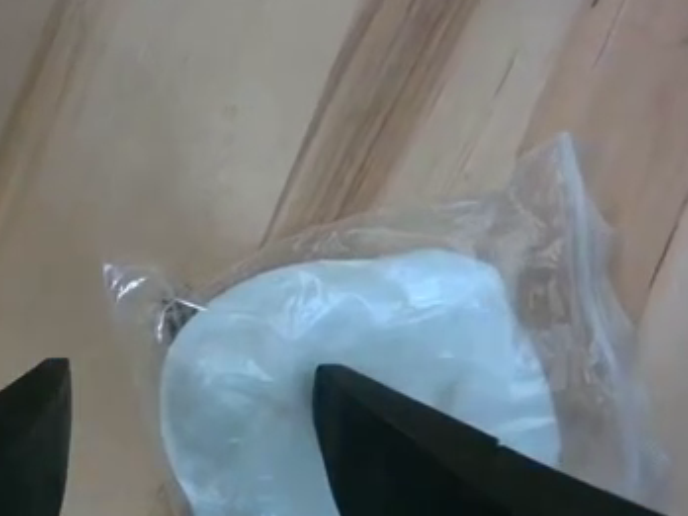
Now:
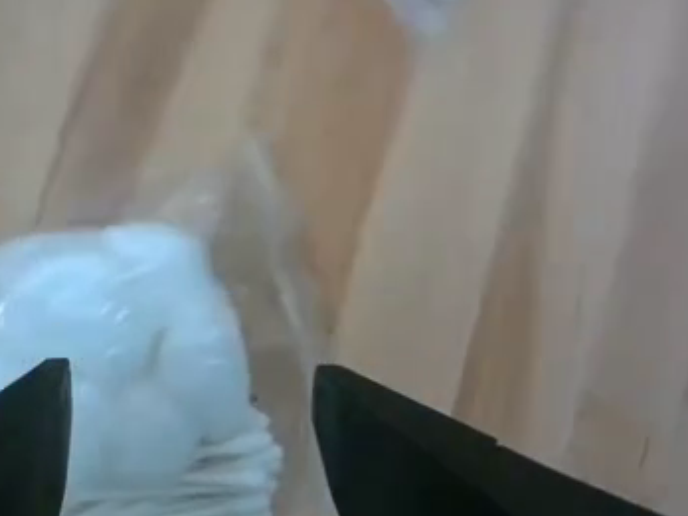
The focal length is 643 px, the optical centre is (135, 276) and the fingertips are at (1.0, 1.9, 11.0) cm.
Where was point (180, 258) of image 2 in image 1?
[482, 298]
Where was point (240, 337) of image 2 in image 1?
[548, 392]
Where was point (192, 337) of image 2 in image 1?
[494, 393]
